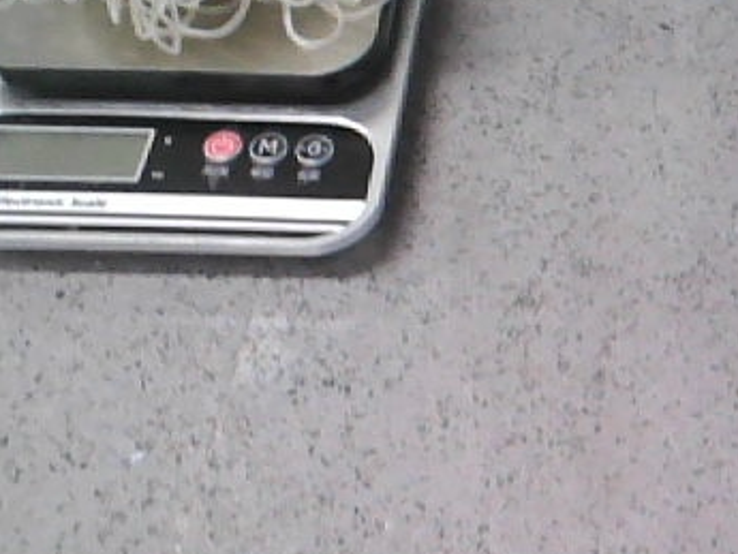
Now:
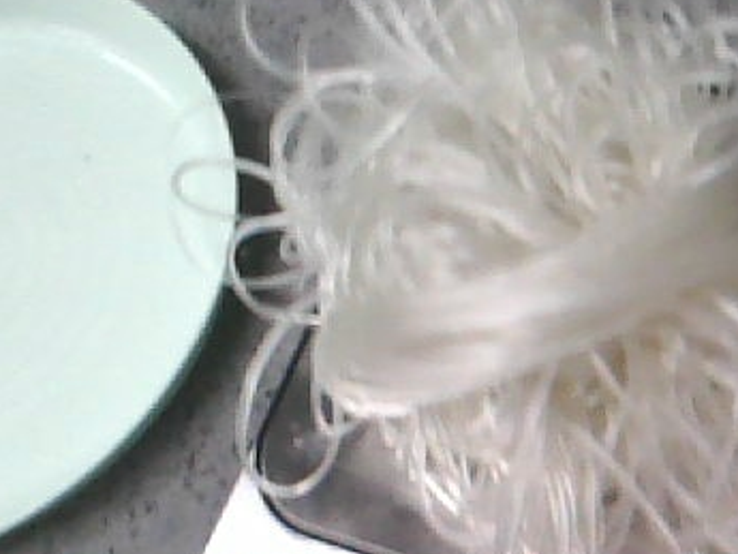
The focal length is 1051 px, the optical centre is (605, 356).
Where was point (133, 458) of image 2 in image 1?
out of view
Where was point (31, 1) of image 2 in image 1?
out of view
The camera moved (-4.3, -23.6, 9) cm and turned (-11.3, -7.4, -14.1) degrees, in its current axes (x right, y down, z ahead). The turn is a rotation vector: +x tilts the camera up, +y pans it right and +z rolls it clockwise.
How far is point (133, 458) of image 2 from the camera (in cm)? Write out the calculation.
Same point in image 1: out of view, so can't triangulate
Depth ≈ 28.2 cm
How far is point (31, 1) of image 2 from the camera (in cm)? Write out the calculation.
Same point in image 1: out of view, so can't triangulate
Depth ≈ 32.4 cm
